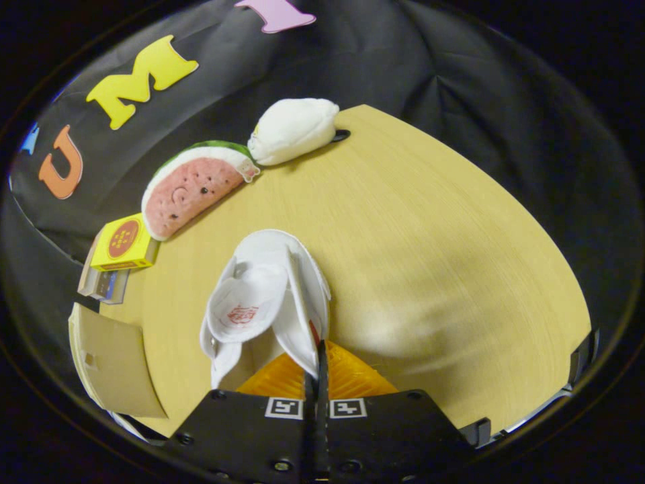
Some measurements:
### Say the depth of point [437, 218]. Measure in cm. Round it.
The camera is 24 centimetres from point [437, 218].

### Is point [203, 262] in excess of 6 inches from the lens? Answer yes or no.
Yes

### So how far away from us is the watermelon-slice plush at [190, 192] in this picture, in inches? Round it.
About 14 inches.

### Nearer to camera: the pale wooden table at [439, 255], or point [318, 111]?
the pale wooden table at [439, 255]

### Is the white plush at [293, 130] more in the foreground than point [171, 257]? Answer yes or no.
Yes

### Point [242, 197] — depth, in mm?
Roughly 406 millimetres.

